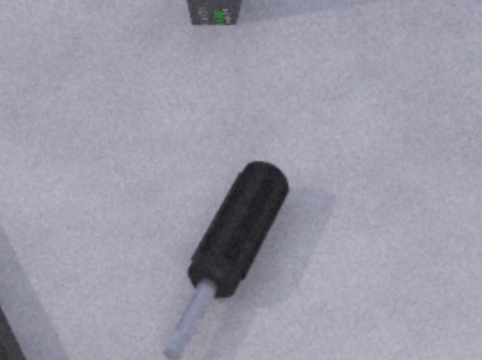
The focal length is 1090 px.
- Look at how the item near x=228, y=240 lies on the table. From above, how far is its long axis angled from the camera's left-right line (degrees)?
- 68 degrees
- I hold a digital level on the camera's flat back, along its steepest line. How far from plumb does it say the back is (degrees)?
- 44 degrees
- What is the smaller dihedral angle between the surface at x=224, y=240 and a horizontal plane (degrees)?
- 8 degrees
